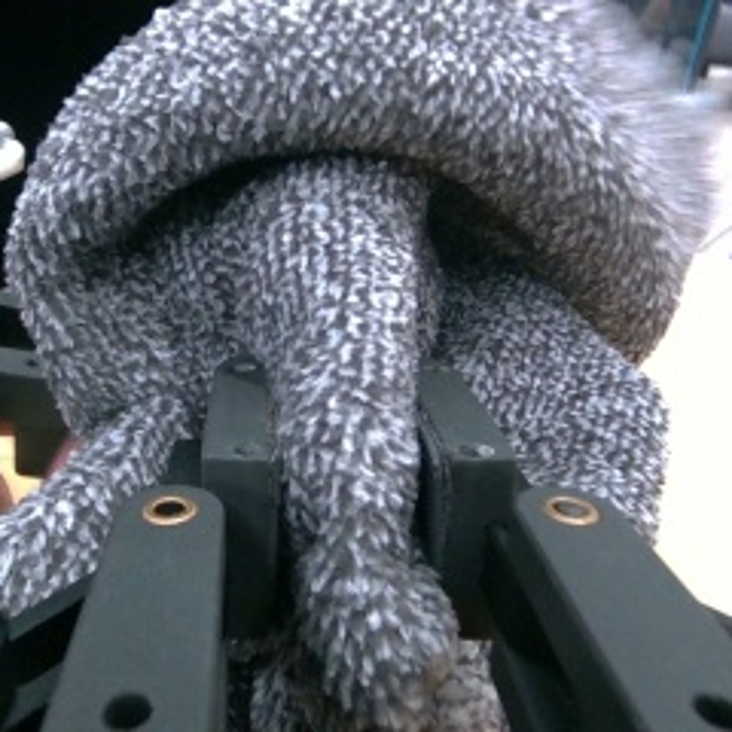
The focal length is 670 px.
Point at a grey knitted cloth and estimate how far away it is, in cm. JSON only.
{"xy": [361, 187], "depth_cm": 8.3}
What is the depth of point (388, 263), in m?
0.08
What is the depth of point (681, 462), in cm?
31.2
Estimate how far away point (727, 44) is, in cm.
245.4
